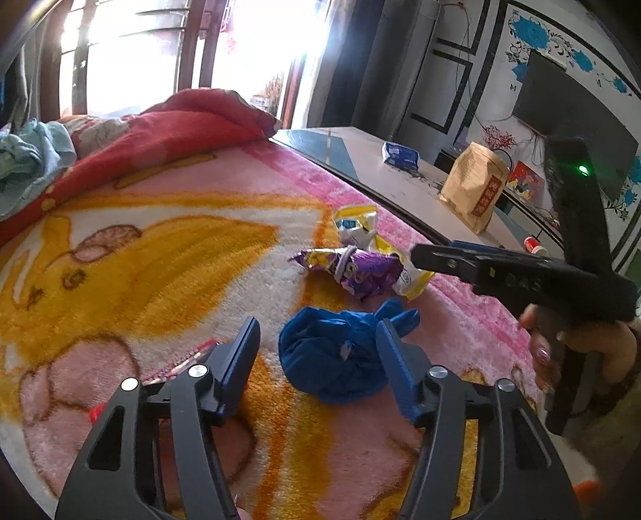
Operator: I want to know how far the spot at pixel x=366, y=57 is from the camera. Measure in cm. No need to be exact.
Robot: around 141 cm
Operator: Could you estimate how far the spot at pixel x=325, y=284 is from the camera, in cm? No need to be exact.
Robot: around 20 cm
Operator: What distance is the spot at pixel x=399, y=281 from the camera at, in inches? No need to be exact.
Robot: around 7 in
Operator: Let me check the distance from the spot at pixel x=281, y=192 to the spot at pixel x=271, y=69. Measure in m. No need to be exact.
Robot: around 2.68 m
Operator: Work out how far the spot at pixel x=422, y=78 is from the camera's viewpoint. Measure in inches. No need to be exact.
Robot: around 65 in
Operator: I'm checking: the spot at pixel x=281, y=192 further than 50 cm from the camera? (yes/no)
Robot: no
